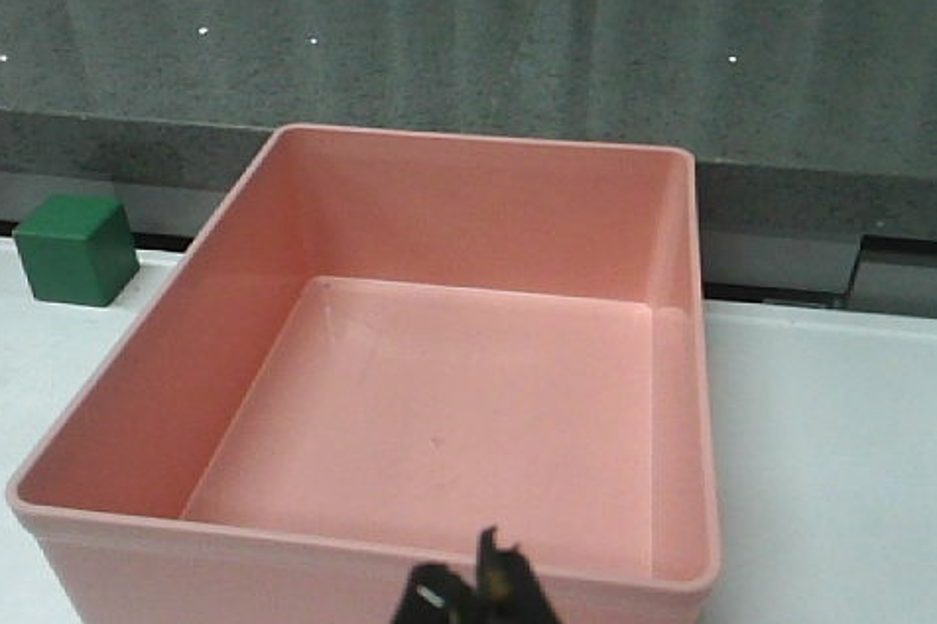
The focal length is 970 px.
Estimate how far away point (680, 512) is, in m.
0.375
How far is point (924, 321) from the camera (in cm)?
58.4
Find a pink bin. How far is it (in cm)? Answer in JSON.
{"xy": [418, 341], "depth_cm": 56.5}
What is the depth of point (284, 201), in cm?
56.4
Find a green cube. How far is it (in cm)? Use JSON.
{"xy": [73, 243], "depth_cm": 57.2}
